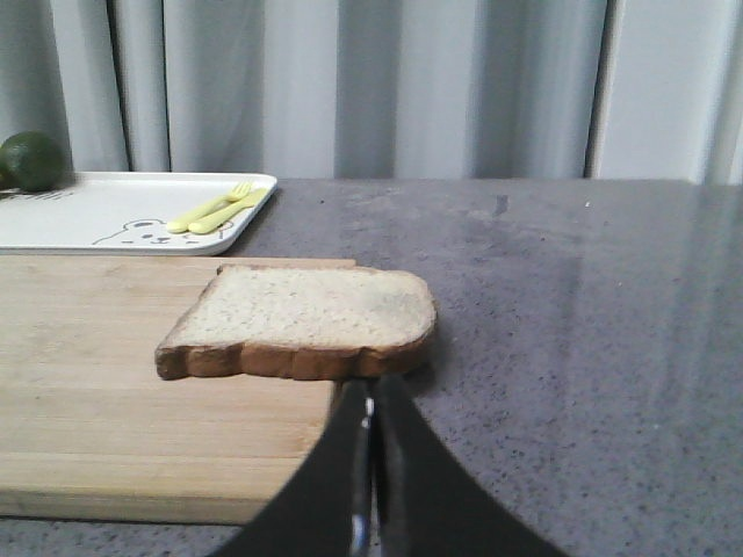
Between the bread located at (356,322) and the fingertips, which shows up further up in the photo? the bread located at (356,322)
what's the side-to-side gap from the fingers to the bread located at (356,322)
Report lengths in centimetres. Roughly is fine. left by 1 cm
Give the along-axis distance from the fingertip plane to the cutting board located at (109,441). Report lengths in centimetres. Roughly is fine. 10 cm
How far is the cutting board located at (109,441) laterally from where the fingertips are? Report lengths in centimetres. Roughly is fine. left by 11 cm
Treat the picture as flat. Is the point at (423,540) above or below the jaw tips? below
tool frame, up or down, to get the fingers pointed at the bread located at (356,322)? down
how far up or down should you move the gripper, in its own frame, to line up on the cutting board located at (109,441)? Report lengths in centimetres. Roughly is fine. down by 8 cm
